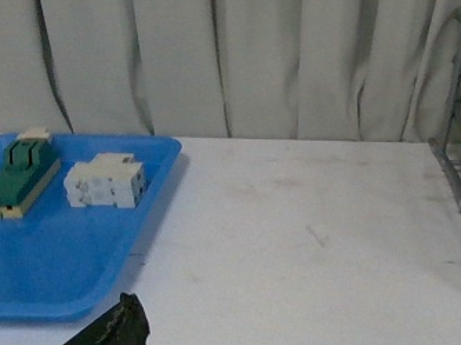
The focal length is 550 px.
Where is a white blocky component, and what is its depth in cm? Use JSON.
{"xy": [109, 180], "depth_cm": 58.3}
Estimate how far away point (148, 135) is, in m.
0.76
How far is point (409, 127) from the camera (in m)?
0.75
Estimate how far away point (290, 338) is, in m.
0.45
